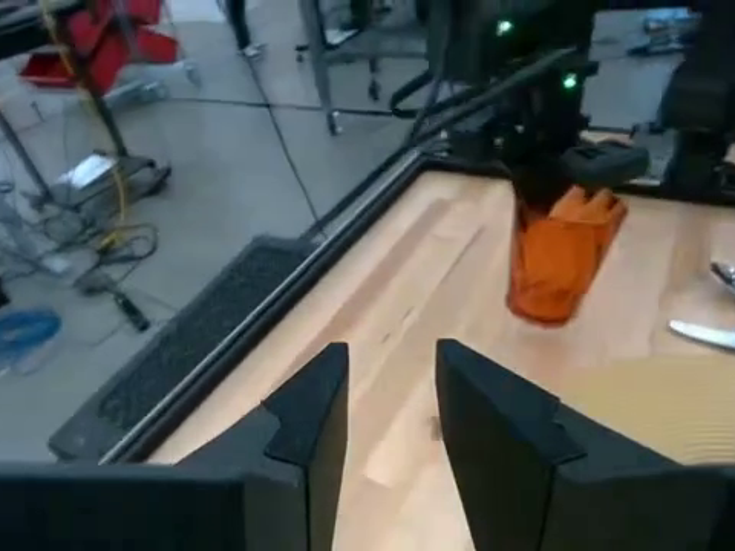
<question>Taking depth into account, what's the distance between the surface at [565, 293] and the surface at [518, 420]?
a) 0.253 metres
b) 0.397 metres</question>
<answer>b) 0.397 metres</answer>
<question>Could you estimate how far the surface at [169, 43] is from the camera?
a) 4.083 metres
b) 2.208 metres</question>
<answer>a) 4.083 metres</answer>
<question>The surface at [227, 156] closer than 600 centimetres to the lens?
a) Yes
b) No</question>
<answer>a) Yes</answer>
